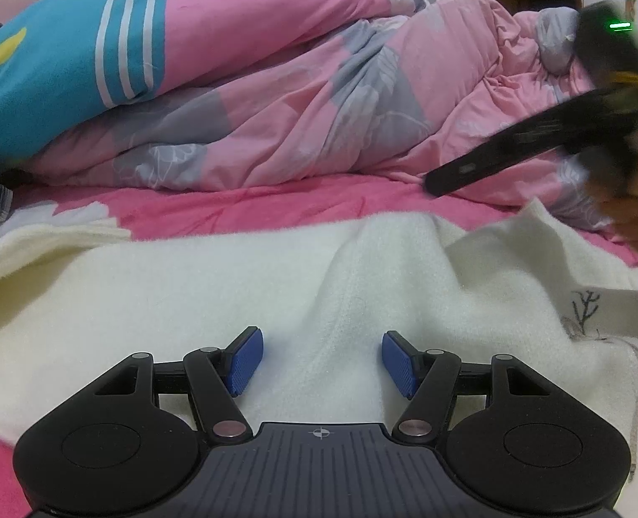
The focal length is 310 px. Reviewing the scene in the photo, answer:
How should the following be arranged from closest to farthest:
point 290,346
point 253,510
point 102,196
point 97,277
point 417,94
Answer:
1. point 253,510
2. point 290,346
3. point 97,277
4. point 102,196
5. point 417,94

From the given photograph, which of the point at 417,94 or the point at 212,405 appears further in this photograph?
the point at 417,94

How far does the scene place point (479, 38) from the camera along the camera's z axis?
35.5cm

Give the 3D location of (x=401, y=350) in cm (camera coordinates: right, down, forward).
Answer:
(3.0, 3.3, 10.8)

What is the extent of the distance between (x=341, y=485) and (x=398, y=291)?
0.108 metres

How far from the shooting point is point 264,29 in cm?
28.6

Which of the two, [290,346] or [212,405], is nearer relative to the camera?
[212,405]

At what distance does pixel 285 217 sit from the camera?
265 millimetres

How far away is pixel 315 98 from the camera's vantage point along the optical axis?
0.291 metres

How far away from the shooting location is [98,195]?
0.942 ft

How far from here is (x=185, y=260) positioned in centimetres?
18.0

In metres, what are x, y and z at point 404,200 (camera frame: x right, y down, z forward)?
(0.088, -0.061, 0.314)

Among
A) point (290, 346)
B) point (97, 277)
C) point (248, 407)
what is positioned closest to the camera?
point (248, 407)

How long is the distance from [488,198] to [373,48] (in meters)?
0.222

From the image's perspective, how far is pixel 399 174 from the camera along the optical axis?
356 mm

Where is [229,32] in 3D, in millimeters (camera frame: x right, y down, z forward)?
(-98, -246, 264)

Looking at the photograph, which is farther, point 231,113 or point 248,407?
point 231,113

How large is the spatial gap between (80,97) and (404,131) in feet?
1.193

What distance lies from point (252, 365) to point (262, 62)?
0.349m

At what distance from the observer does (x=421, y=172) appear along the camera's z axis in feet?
1.161

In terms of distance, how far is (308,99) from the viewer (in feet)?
0.971

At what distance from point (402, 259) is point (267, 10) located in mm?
324

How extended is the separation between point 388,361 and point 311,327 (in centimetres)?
3.7
